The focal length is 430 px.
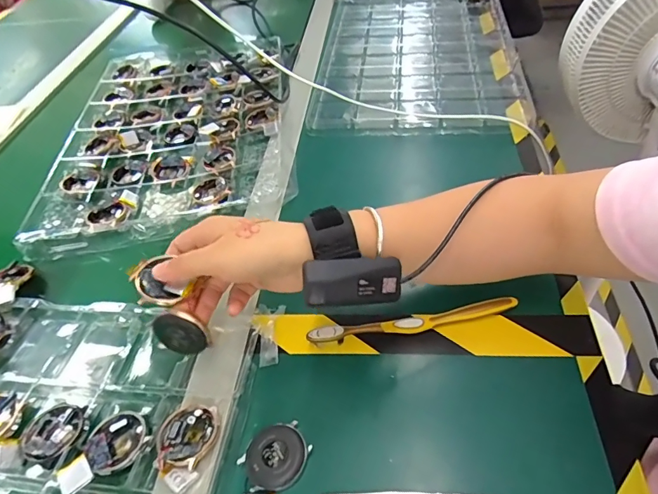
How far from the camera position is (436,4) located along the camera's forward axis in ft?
2.61

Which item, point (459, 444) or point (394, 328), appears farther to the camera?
point (394, 328)

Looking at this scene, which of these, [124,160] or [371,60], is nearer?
[124,160]

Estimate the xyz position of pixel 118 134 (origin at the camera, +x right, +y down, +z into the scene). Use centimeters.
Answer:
(-29.1, -15.7, 62.7)

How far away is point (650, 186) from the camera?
0.24 metres

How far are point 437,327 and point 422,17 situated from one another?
629mm

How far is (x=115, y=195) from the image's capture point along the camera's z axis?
54.2 cm

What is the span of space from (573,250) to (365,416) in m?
0.21

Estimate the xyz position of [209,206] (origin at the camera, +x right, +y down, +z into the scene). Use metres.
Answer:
(-0.135, -0.046, 0.504)

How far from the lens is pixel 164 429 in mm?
339

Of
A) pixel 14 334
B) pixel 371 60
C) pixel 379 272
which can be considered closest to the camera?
pixel 379 272

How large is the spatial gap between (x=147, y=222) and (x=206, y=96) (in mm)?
280

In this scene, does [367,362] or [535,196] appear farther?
[367,362]

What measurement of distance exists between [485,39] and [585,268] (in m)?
0.51

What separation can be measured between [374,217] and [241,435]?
0.19 metres

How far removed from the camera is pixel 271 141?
0.58 m

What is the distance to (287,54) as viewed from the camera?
0.78m

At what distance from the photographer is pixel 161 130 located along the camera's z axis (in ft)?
2.10

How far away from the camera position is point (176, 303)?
1.104 feet

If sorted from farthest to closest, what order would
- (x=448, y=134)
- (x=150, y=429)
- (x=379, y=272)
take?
1. (x=448, y=134)
2. (x=150, y=429)
3. (x=379, y=272)

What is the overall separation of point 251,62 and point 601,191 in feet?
1.99

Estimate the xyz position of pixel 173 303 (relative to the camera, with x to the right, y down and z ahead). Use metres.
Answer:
(-0.116, 0.043, 0.336)

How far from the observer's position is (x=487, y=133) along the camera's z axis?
1.773 feet
